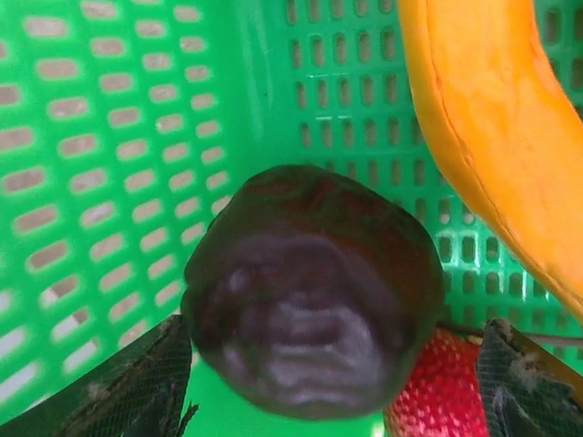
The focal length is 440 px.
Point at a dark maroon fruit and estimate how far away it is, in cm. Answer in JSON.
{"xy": [312, 304], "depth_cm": 8.5}
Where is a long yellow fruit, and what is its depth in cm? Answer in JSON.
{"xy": [509, 141], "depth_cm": 8.4}
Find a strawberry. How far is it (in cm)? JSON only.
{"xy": [436, 418], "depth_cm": 11.6}
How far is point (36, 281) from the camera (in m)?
0.08
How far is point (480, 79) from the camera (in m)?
0.08
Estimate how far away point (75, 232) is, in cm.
8.5
